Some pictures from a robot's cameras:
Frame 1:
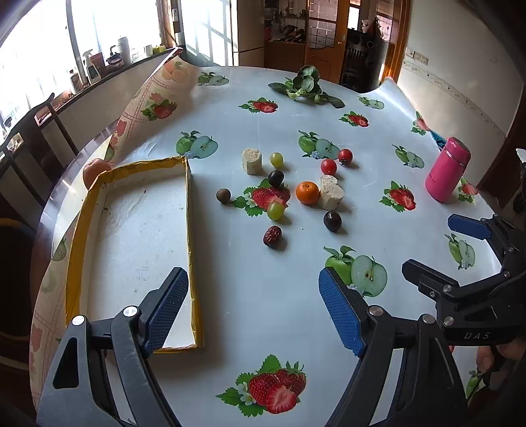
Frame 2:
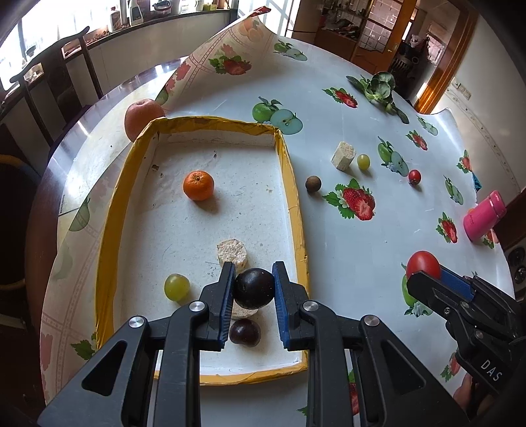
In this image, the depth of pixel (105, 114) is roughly 14.0 inches.
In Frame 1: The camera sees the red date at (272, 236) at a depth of 10.0 inches.
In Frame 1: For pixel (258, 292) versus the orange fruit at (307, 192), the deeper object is the orange fruit at (307, 192).
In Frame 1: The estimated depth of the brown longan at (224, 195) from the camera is 11.9 inches.
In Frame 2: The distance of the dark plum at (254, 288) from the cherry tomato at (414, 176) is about 15.3 inches.
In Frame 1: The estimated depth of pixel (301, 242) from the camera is 10.5 inches.
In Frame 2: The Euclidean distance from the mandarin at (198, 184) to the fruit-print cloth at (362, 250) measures 8.5 inches.
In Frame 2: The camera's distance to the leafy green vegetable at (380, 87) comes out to 15.4 inches.
